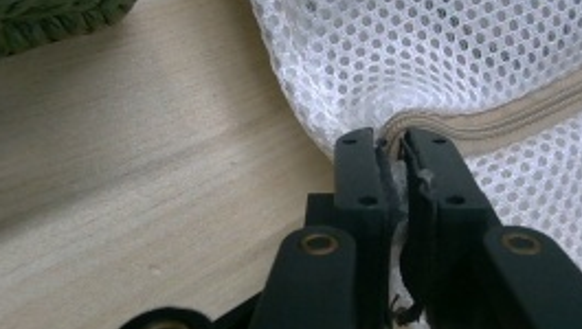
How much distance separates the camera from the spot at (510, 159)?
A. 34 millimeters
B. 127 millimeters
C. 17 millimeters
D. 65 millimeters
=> B
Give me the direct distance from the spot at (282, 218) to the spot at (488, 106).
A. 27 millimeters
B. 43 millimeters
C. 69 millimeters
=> C
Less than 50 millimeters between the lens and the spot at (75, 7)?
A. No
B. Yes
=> A
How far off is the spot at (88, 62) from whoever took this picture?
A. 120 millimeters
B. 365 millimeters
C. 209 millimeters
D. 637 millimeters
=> A
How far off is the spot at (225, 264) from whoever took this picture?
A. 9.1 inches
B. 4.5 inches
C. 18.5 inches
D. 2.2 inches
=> B
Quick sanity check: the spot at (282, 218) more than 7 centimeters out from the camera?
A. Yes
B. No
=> A
